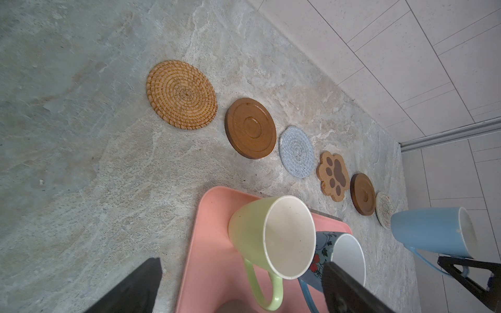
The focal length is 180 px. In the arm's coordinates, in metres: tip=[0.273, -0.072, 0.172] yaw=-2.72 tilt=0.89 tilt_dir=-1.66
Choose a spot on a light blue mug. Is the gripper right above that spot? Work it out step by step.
Light blue mug: at (338, 248)
Spot straight below the gripper: (175, 240)
Error right in the picture ~ 0.203 m
Error up in the picture ~ -0.014 m
Picture right, in the arm's axes = (cos(yaw), sin(yaw)) = (cos(-2.72), sin(-2.72)) = (-0.912, -0.409)
Picture up, in the arm's axes = (-sin(yaw), cos(yaw)) = (0.409, -0.912)
Move = error right * picture right + error up * picture up = 0.203 * (-0.912, -0.409) + (-0.014) * (0.409, -0.912) = (-0.191, -0.070) m
New position = tip + move = (0.273, -0.072) + (-0.191, -0.070) = (0.082, -0.142) m
Length of the move = sqrt((-0.191)**2 + (-0.070)**2) = 0.203 m
Lined up (within 0.02 m)? 0.203 >= 0.02, so no
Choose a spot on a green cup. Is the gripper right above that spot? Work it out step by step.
Green cup: at (272, 234)
Spot straight below the gripper: (175, 240)
Error right in the picture ~ 0.129 m
Error up in the picture ~ 0.004 m
Picture right, in the arm's axes = (cos(yaw), sin(yaw)) = (cos(-2.72), sin(-2.72)) = (-0.912, -0.409)
Picture up, in the arm's axes = (-sin(yaw), cos(yaw)) = (0.409, -0.912)
Move = error right * picture right + error up * picture up = 0.129 * (-0.912, -0.409) + 0.004 * (0.409, -0.912) = (-0.116, -0.056) m
New position = tip + move = (0.273, -0.072) + (-0.116, -0.056) = (0.157, -0.128) m
Length of the move = sqrt((-0.116)**2 + (-0.056)**2) = 0.129 m
Lined up (within 0.02 m)? 0.129 >= 0.02, so no
